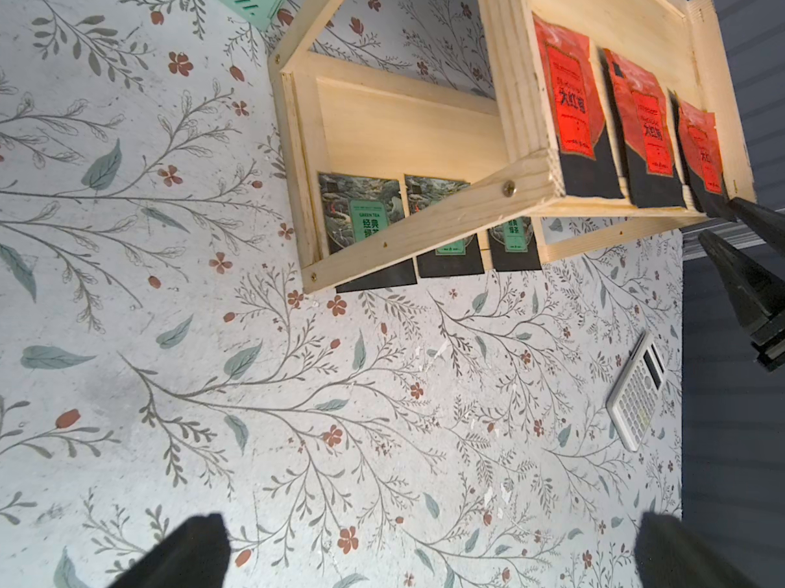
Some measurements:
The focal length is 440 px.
how far is the hand from the end red tea bag at pixel <704, 159> at the finger tips
Answer: 13.7 inches
